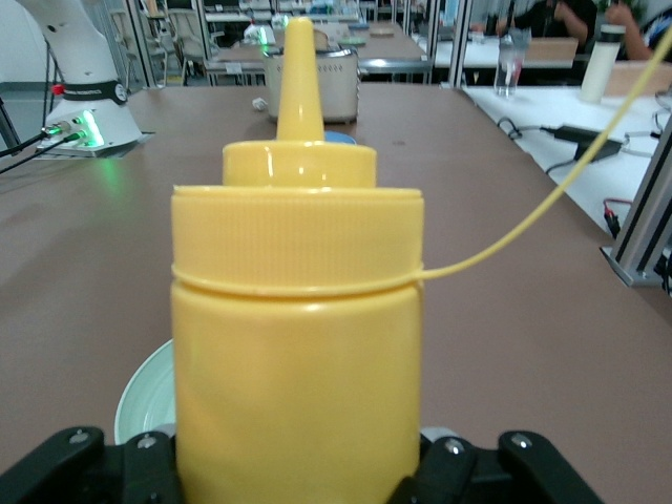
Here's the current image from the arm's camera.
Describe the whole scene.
A yellow squeeze bottle is held by a black gripper over a brown table, with a pale green plate partly hidden behind it. Part of a white robot arm stands at the left, and a silver appliance sits farther back on the table. In the background are more tables, chairs, cables and people partly in view at the upper right.
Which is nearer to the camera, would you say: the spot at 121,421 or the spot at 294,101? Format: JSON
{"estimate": "spot at 294,101"}
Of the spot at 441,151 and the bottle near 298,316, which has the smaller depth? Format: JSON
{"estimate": "bottle near 298,316"}
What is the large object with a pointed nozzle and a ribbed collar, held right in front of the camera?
It is a plastic squeeze bottle, like those used for condiments.
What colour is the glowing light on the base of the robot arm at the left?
Green
